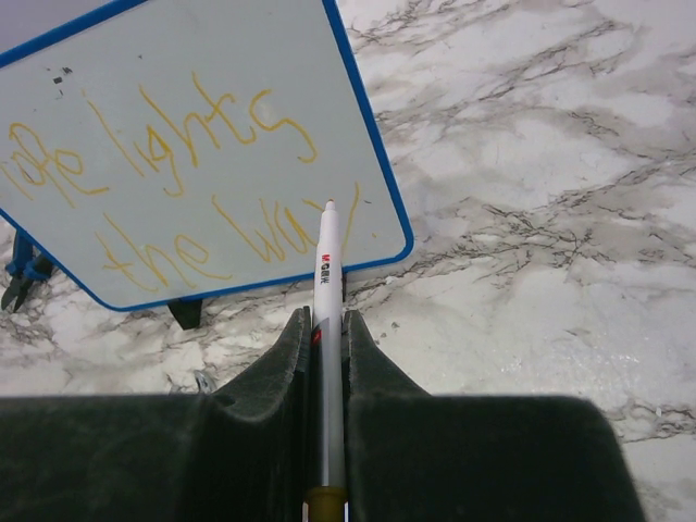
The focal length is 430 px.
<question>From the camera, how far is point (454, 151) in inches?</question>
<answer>14.3</answer>
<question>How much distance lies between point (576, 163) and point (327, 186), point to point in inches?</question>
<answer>7.6</answer>
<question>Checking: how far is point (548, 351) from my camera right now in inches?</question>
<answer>11.0</answer>
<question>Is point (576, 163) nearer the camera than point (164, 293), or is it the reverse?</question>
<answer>point (576, 163)</answer>
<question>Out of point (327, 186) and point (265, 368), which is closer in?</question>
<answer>point (265, 368)</answer>
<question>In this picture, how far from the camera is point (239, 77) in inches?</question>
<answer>9.2</answer>
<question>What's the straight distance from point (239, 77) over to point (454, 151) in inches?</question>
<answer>7.8</answer>
